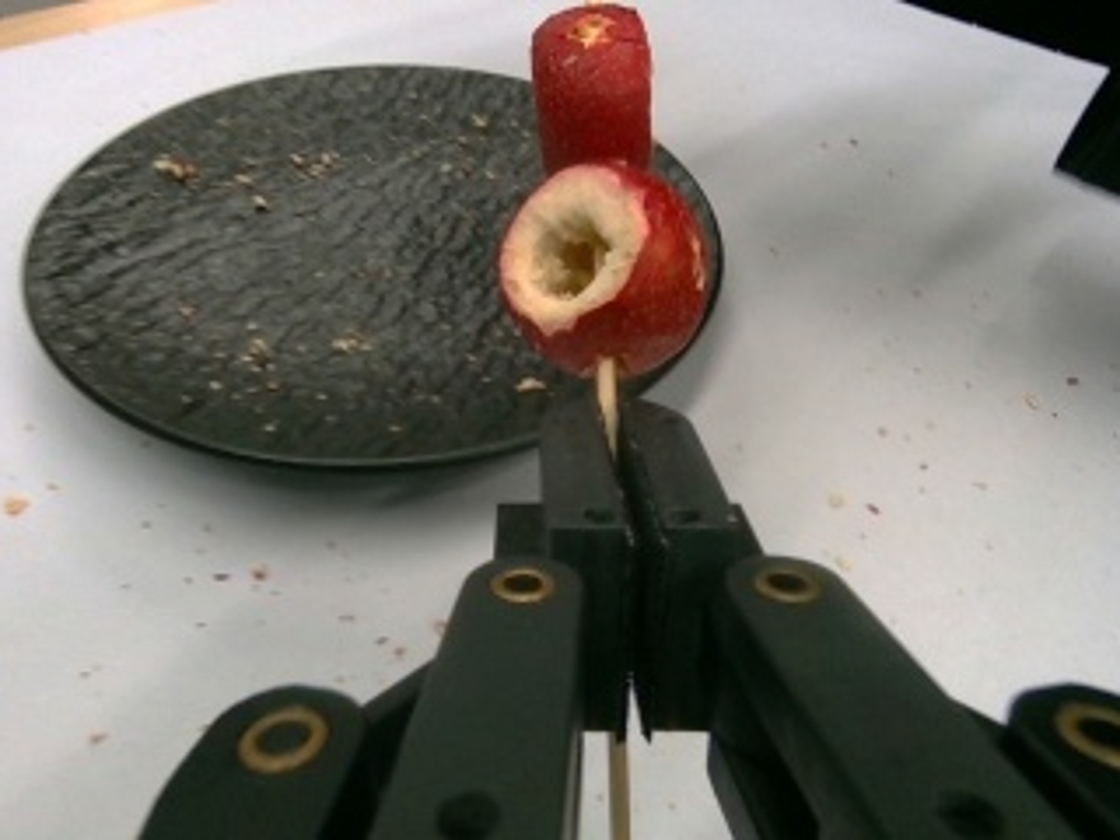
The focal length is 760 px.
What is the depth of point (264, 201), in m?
0.26
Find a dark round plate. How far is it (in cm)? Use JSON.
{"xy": [267, 299], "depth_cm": 22.6}
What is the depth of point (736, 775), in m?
0.07
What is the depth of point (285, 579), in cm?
17.7
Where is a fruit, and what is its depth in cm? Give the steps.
Location: (607, 288)
Edge pixels: (502, 269), (705, 269)
Size in pixels = 705 − 502 = 203 px
Real size ≈ 2.7 cm
Depth = focal length × real size ÷ size in pixels = 760 × 2.7 ÷ 203 = 10.1 cm
